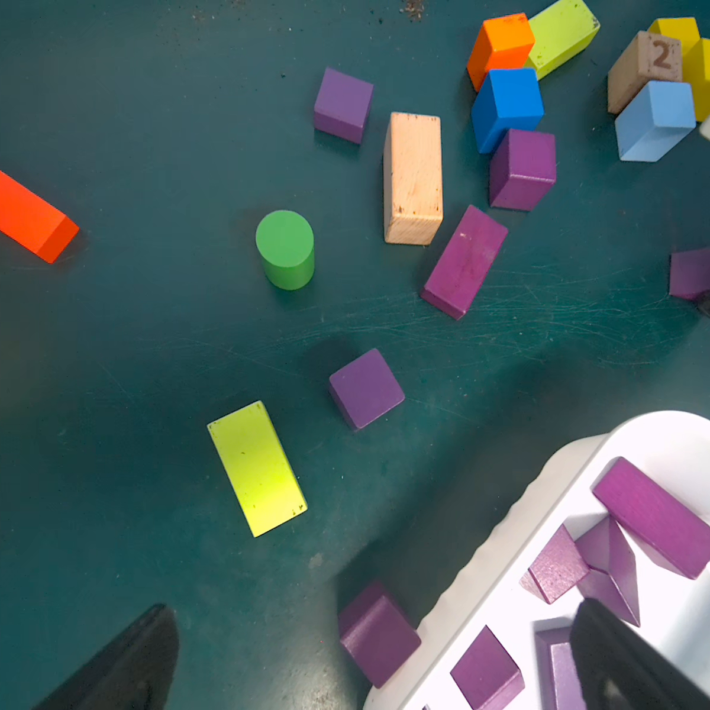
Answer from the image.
the purple cube at pixel x=523, y=166 lateral side vs the fingertips ... right
range to the purple brick at pixel x=460, y=272 from gripper tips (centimetres) ... 18
the wooden cube at pixel x=413, y=144 axial distance ahead of gripper (centimetres) ... 19
